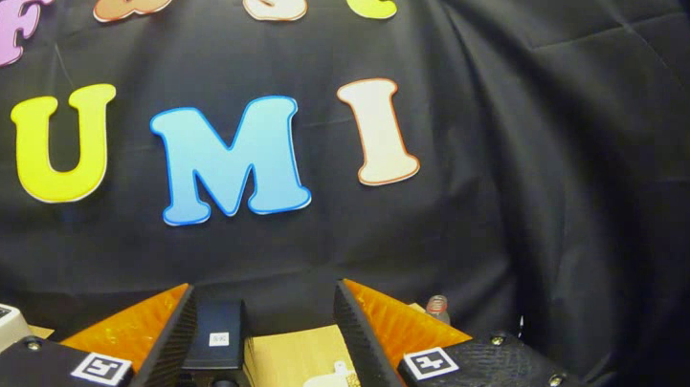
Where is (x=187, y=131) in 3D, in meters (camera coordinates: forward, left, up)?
(0.606, 0.347, 0.155)

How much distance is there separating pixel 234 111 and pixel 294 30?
1.033ft

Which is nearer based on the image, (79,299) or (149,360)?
(149,360)

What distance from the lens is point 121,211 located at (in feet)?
1.81

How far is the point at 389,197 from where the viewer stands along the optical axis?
79.2cm

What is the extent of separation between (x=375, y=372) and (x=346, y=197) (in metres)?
0.67

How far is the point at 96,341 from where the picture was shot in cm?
6.7

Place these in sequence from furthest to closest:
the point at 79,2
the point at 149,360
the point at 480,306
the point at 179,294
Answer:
the point at 480,306, the point at 79,2, the point at 179,294, the point at 149,360

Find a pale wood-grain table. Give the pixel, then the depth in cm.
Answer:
(304, 354), 57.6 cm

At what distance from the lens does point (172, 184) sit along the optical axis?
0.60m

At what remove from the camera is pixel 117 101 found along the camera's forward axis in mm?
531

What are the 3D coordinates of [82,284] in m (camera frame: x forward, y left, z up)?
(0.509, 0.595, -0.281)

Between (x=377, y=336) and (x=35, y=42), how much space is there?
0.99m

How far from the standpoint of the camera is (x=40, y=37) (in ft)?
1.30

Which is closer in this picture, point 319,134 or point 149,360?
point 149,360

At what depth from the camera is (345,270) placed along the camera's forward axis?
735 millimetres

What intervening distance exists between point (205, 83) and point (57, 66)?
0.41 metres

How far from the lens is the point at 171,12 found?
561mm
